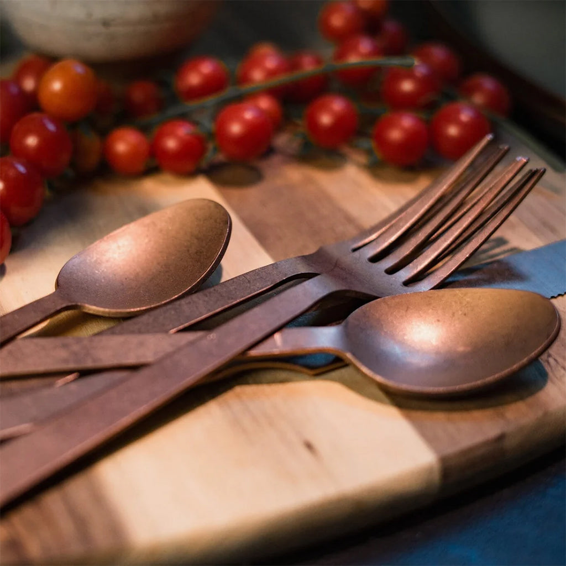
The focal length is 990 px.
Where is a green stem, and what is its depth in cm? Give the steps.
Location: (272, 83)
Endpoints: (139, 121), (413, 58)
Span in the image = √((413 − 139)² + (121 − 58)²) = 281 px
Physical span ≈ 11.3 cm
Distance = focal length × physical span / span in the image = 990 × 11.3 / 281 = 39.8 cm
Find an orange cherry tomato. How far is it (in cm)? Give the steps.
Location: (68, 90)
Endpoints: (53, 116), (83, 63)
Span in the image = √((83 − 53)² + (116 − 63)²) = 61 px
Physical span ≈ 2.3 cm
Distance = focal length × physical span / span in the image = 990 × 2.3 / 61 = 37.3 cm
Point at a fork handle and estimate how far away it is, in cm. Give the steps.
Location: (216, 298)
Endpoints: (100, 332), (311, 262)
Span in the image = √((311 − 100)² + (332 − 262)²) = 222 px
Physical span ≈ 6.6 cm
Distance = focal length × physical span / span in the image = 990 × 6.6 / 222 = 29.4 cm
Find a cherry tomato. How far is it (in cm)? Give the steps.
Location: (42, 143)
Endpoints: (19, 120), (66, 166)
Span in the image = √((66 − 19)² + (166 − 120)²) = 66 px
Physical span ≈ 2.4 cm
Distance = focal length × physical span / span in the image = 990 × 2.4 / 66 = 36.0 cm
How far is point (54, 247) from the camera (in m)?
0.343
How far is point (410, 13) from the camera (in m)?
0.510
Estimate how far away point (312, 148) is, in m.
0.407
